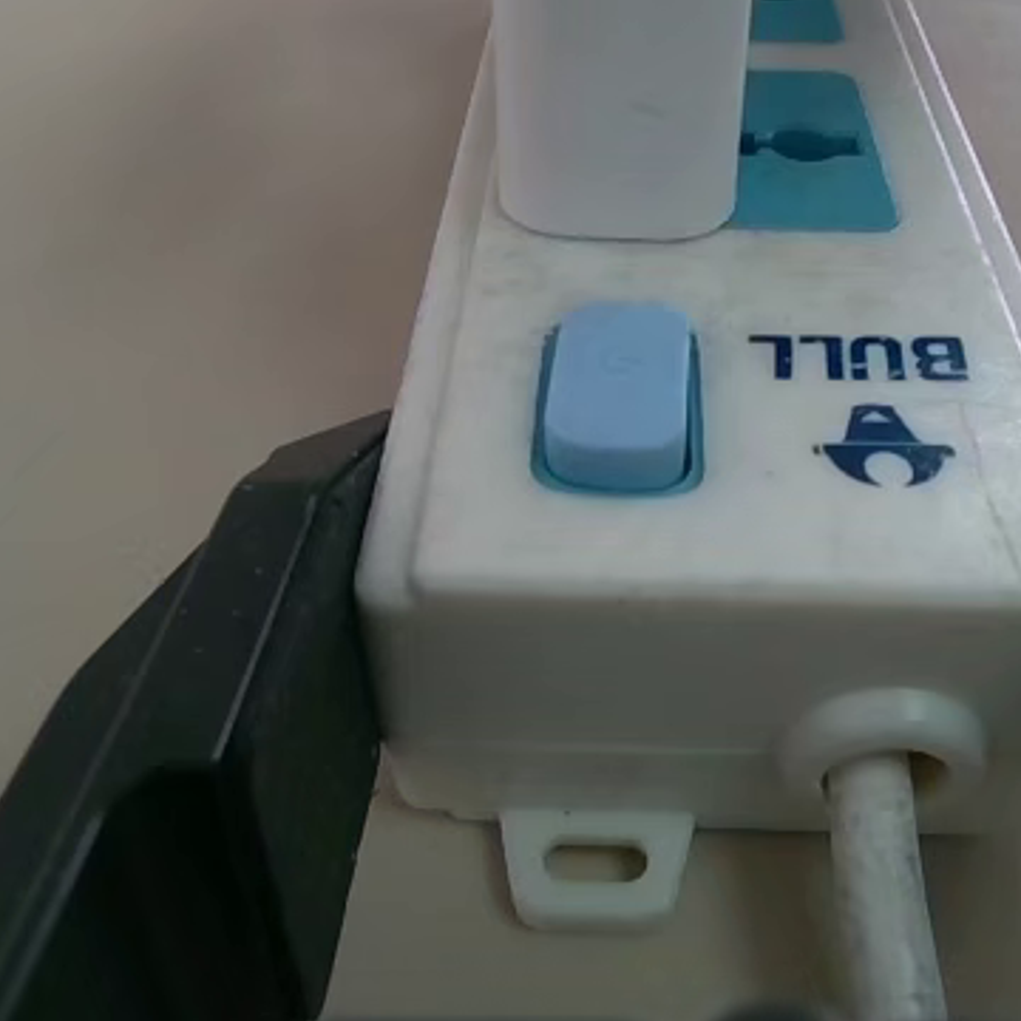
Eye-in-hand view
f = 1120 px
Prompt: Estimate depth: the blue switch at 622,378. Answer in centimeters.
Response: 8.7 centimeters

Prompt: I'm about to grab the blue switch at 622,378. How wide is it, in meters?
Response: 0.011 meters

